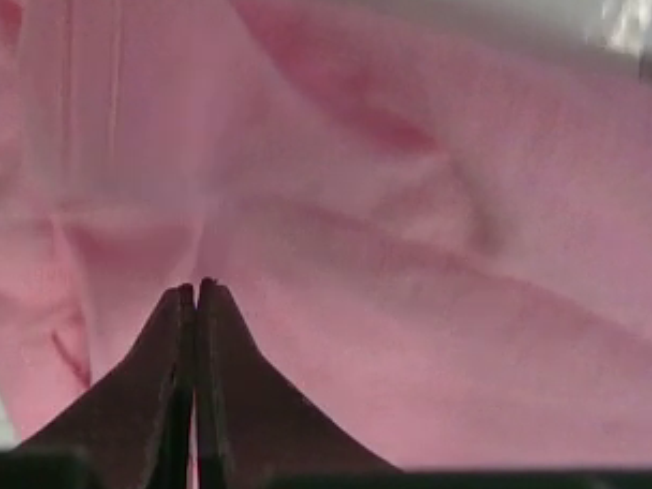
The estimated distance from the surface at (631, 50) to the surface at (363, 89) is 40 mm.
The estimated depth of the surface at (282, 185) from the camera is 145 mm.
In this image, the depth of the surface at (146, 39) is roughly 131 mm.
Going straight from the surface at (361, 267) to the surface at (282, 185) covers 21 mm.
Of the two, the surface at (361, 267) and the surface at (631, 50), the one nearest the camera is the surface at (631, 50).
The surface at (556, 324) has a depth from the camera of 157 mm.
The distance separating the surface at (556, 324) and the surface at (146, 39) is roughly 87 mm.
